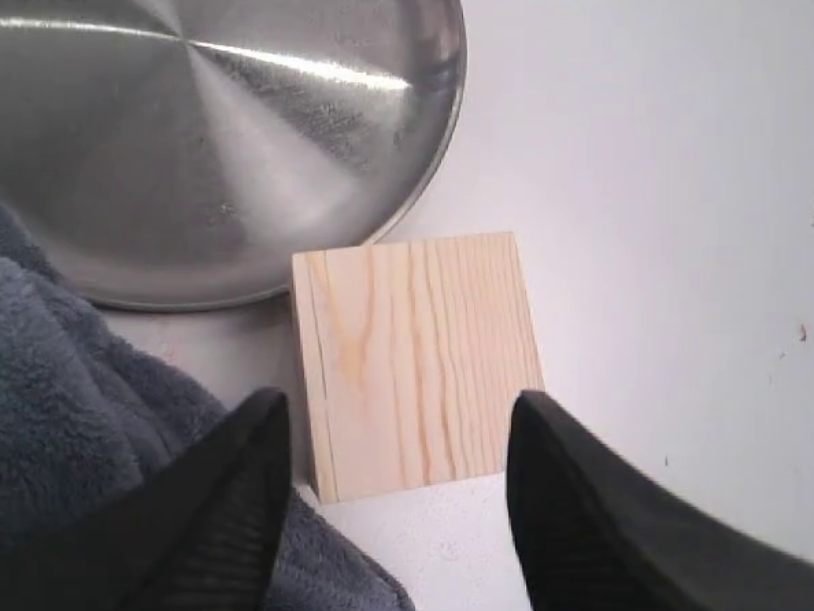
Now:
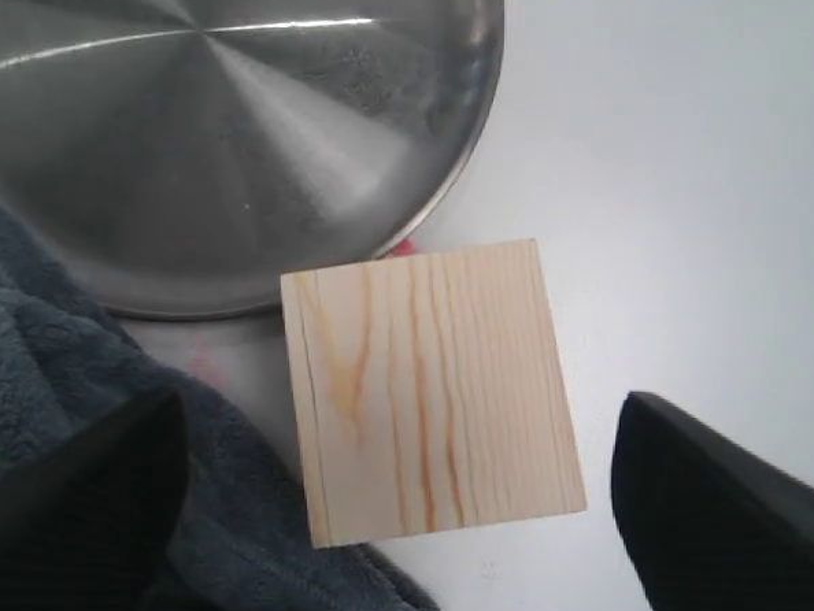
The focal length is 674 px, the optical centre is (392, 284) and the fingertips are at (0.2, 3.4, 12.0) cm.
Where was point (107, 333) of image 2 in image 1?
[98, 314]
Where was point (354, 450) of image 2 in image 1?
[359, 413]
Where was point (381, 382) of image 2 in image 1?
[384, 353]
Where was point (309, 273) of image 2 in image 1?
[318, 253]
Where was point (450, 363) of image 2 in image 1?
[443, 337]
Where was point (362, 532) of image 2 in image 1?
[366, 488]
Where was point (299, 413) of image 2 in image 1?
[308, 382]
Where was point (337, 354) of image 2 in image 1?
[345, 327]
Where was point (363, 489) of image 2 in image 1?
[368, 449]
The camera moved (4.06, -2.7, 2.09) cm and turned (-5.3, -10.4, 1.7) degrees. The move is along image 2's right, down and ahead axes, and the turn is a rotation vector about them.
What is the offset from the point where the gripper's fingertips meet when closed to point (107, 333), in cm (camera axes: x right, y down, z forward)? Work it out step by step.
Match in image 1: (98, 314)
Lens distortion: small
Without the rotation = (98, 314) rotated by (5.3, 10.4, -1.7) degrees = (234, 258)
Shift in x = 234 − 107 = 127 px
Pixels from centre = 234 − 392 = -158 px
Depth = (focal length × move right − pixels from centre × move ahead) ÷ shift = (674 × 4.06 − (-158) × 2.09) ÷ 127 = (2736.44 − (-330.22)) ÷ 127 = 3066.66 ÷ 127 = 24.1 cm
Right of the camera = (x − centre x) × depth ÷ focal length = (107 − 392) × 24.1 ÷ 674 = -10.2 cm
Down from the camera = (y − centre y) × depth ÷ focal length = (333 − 284) × 24.1 ÷ 674 = 1.8 cm
From the fingertips = (right, down, depth) − fingertips = (-10.2, 1.8, 24.1) − (0.2, 3.4, 12.0) = (-10.4, -1.6, 12.1) cm
Between the fingers? no
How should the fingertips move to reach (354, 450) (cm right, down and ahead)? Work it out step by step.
Match in image 1: (359, 413)
Lens distortion: small
Without the rotation = (359, 413) rotated by (5.3, 10.4, -1.7) degrees = (485, 349)
Shift in x = 485 − 354 = 131 px
Pixels from centre = 485 − 392 = 93 px
Depth = (focal length × move right − pixels from centre × move ahead) ÷ shift = (674 × 4.06 − 93 × 2.09) ÷ 131 = (2736.44 − 194.37) ÷ 131 = 2542.07 ÷ 131 = 19.4 cm
Right of the camera = (x − centre x) × depth ÷ focal length = (354 − 392) × 19.4 ÷ 674 = -1.1 cm
Down from the camera = (y − centre y) × depth ÷ focal length = (450 − 284) × 19.4 ÷ 674 = 4.8 cm
From the fingertips = (right, down, depth) − fingertips = (-1.1, 4.8, 19.4) − (0.2, 3.4, 12.0) = (-1.3, 1.4, 7.4) cm
Between the fingers? no
